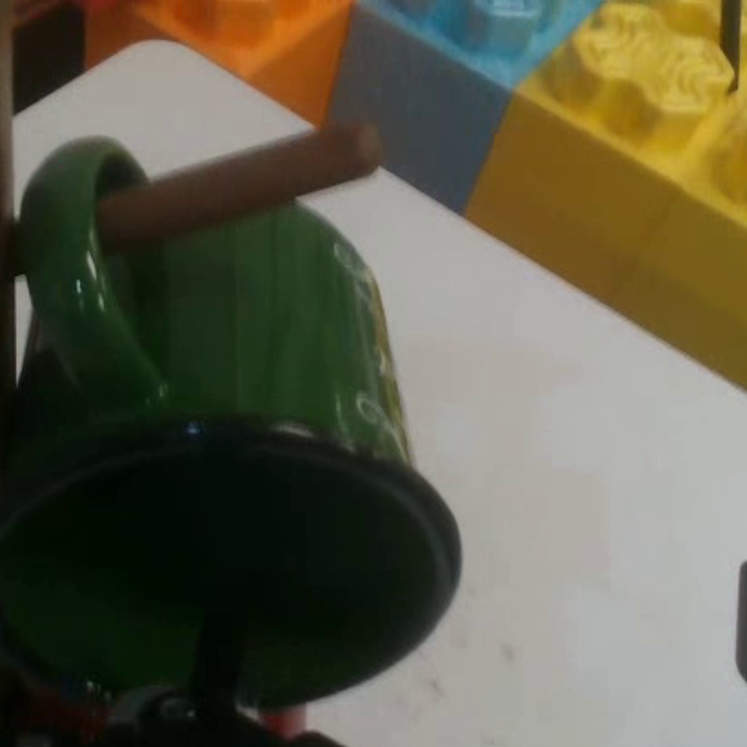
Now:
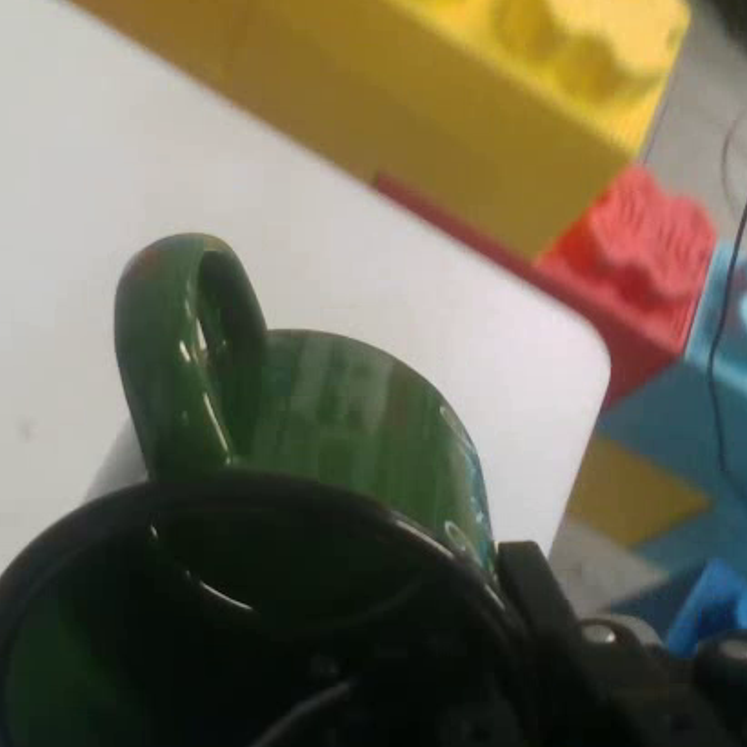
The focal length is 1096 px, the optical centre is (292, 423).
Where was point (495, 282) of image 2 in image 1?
out of view
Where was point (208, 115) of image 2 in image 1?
[662, 373]
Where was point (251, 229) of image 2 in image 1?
[713, 481]
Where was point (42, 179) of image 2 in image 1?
[518, 425]
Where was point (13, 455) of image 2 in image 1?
[506, 682]
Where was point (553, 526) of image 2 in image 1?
out of view
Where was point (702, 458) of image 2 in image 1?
out of view
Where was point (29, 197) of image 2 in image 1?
[507, 441]
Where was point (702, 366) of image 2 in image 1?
out of view
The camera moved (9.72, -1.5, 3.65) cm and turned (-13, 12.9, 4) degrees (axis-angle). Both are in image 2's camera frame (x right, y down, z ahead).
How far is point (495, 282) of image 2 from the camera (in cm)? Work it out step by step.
In image 1: out of view, so can't triangulate
Estimated depth ≈ 56.9 cm
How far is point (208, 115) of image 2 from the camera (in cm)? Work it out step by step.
In image 1: (662, 373)
Lens distortion: small
With the camera's turn undone = (662, 373) rotated by (13, -12.9, -4) degrees = (398, 107)
Shift in x = 398 − 208 = 190 px
Pixels from centre = 398 − 292 = 106 px
Depth = (focal length × move right − pixels from centre × move ahead) ÷ shift = (1096 × 9.72 − 106 × 3.65) ÷ 190 = (10653.12 − 386.9) ÷ 190 = 10266.22 ÷ 190 = 54.0 cm
